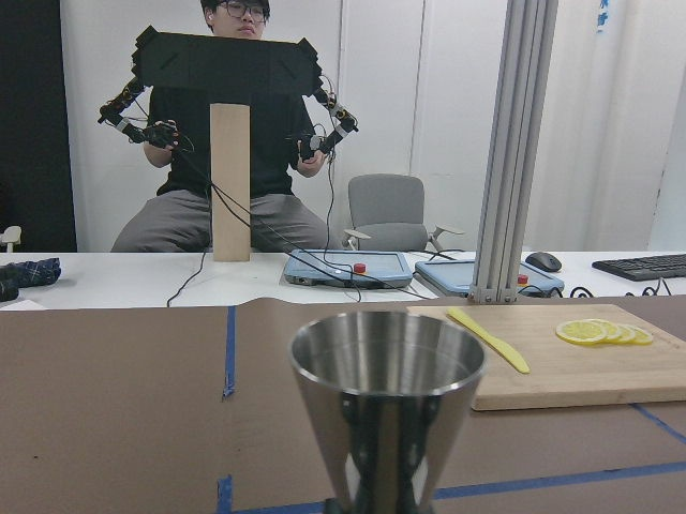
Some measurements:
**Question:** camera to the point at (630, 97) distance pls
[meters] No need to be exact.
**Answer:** 2.42

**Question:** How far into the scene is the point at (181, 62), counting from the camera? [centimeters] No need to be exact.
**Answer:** 116

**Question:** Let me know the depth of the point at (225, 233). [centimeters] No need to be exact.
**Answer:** 128

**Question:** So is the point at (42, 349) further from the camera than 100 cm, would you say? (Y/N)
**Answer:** N.

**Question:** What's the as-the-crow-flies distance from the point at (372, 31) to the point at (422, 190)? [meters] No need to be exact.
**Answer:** 0.83

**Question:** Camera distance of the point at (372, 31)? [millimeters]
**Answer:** 2473

